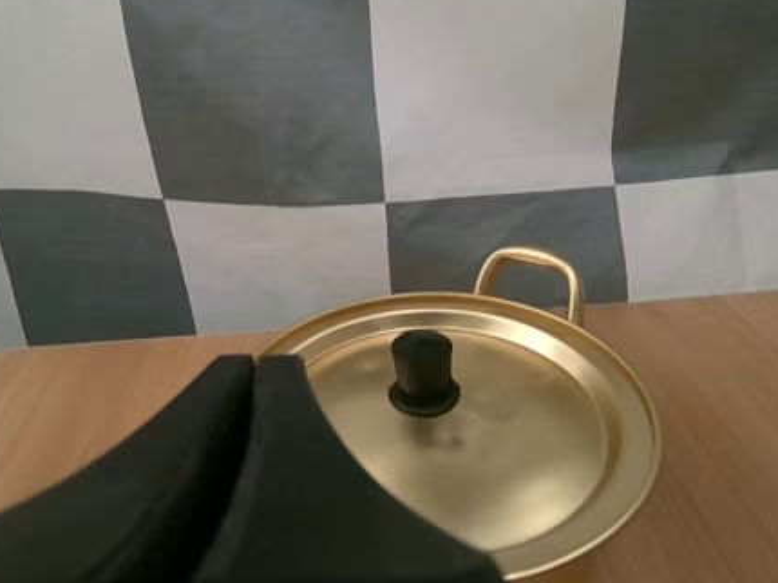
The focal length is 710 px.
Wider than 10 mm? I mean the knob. Yes.
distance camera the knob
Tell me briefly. 265 mm from the camera.
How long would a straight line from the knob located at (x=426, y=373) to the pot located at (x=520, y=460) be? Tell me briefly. Straight line: 45 mm.
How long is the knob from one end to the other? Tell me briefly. Maybe 33 mm.
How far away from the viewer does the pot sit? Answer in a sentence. The pot sits about 247 mm away.
